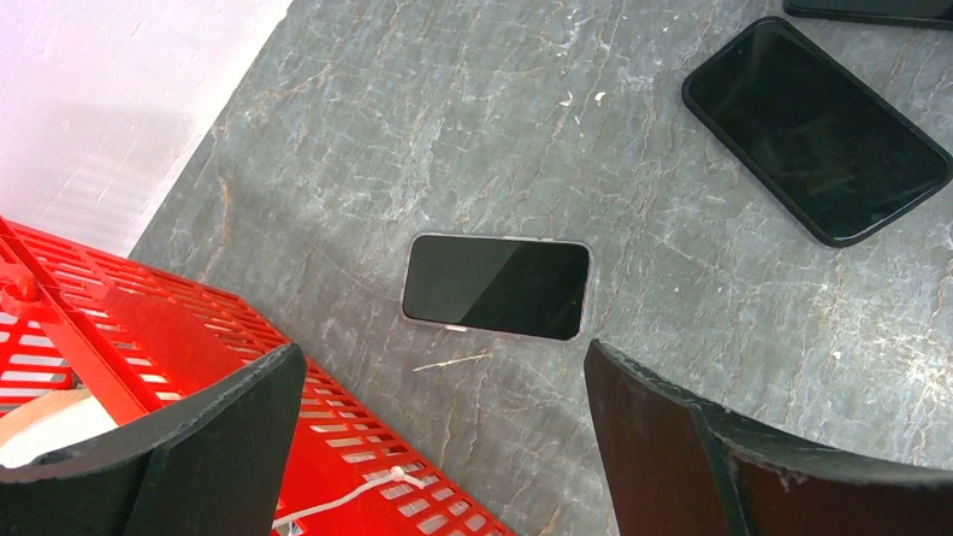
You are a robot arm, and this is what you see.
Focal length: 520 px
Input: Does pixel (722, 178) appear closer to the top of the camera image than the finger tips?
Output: Yes.
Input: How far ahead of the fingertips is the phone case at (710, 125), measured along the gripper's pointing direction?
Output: I'd say 22.8 cm.
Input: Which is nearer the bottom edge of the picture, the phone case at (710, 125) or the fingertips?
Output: The fingertips are closer to the bottom edge than the phone case at (710, 125).
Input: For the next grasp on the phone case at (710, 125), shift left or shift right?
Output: Right, as far as I can tell.
